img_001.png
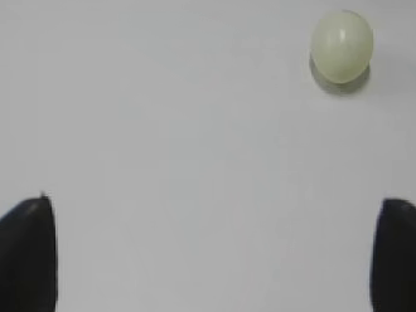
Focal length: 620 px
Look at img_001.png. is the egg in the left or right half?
Right.
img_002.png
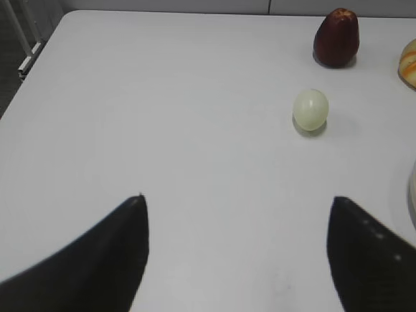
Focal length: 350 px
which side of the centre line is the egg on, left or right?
Right.
